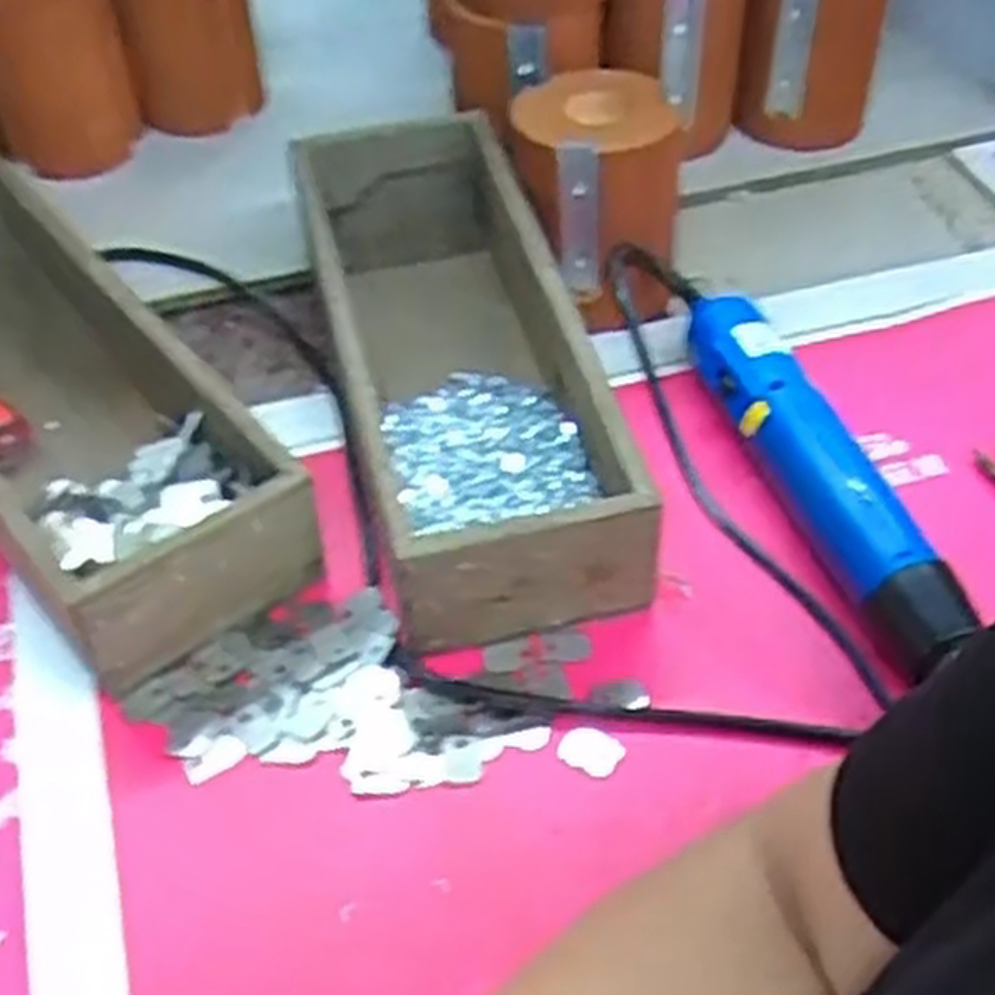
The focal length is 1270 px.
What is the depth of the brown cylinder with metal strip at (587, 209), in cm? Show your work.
Opposite edges: (594, 68), (595, 329)
Physical size ≈ 12.5 cm
Apparent size = √((595 − 594)² + (329 − 68)²) = 261 px
Depth = focal length × physical size / apparent size = 1270 × 12.5 / 261 = 60.8 cm
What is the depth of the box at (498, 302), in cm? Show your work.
Opposite edges: (422, 119), (545, 631)
Physical size ≈ 23.3 cm
Apparent size = √((545 − 422)² + (631 − 119)²) = 527 px
Depth = focal length × physical size / apparent size = 1270 × 23.3 / 527 = 56.1 cm
